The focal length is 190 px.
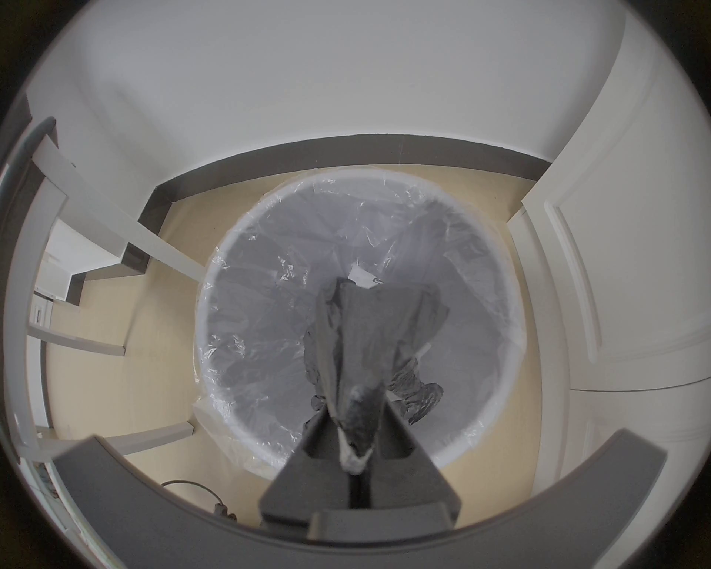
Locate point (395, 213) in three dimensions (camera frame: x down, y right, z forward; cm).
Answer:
(-6.5, 3.6, 16.6)

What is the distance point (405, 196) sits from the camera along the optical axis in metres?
0.154

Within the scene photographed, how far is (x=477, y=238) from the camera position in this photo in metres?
0.134

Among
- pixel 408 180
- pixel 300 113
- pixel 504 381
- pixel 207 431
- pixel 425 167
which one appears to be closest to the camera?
pixel 504 381

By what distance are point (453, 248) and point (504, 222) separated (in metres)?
0.417

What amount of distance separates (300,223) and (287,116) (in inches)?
15.36

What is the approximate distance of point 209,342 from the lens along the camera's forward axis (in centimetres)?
11.2

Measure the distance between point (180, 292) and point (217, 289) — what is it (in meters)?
0.441

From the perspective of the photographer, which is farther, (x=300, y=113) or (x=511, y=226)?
(x=511, y=226)

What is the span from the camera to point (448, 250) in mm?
150

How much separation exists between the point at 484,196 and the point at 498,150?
151 mm

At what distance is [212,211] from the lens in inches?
18.37

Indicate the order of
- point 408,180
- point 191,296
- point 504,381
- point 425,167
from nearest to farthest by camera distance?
point 504,381
point 408,180
point 191,296
point 425,167

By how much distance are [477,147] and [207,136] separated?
2.347 ft

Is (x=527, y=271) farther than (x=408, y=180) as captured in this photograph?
Yes

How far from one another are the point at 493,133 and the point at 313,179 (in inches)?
21.21

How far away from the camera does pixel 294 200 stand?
15.1 centimetres

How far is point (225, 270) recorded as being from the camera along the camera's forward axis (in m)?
0.130

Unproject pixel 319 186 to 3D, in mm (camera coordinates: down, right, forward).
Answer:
(-84, -31, 151)

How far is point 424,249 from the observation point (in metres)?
0.161

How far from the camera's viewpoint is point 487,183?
0.451 metres

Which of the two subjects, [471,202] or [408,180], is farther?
[471,202]

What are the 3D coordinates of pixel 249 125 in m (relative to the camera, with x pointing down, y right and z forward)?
(-0.384, -0.256, 0.338)
